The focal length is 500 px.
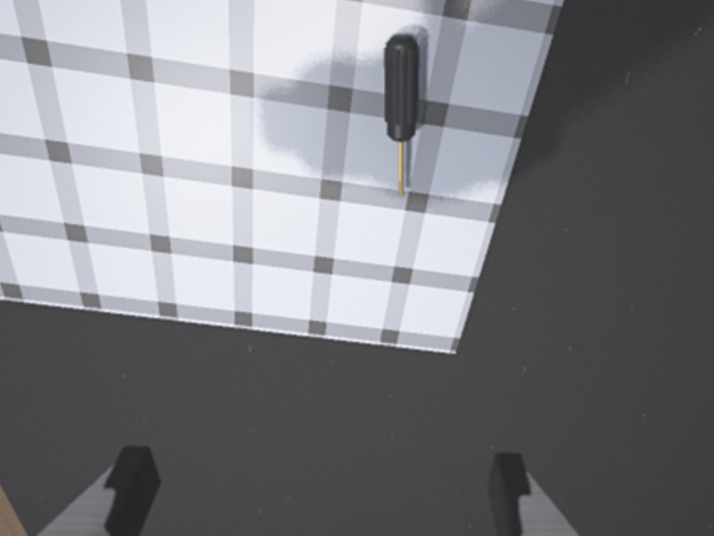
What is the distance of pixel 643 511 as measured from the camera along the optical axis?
1.539 feet

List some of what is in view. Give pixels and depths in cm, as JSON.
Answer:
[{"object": "screwdriver", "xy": [401, 94], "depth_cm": 26.7}]

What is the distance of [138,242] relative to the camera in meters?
0.339

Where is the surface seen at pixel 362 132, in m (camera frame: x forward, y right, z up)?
(0.295, 0.004, 0.077)

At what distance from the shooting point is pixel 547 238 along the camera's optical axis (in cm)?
32.4

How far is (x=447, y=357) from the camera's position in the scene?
378 millimetres

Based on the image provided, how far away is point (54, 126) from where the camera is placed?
30.3 centimetres

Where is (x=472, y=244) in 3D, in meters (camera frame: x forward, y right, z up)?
(0.328, 0.076, 0.015)

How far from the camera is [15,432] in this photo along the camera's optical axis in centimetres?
44.2

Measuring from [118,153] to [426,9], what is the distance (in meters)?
0.193

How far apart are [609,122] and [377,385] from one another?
243mm

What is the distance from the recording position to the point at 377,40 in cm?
27.1

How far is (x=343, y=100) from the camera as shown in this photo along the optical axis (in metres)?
0.287
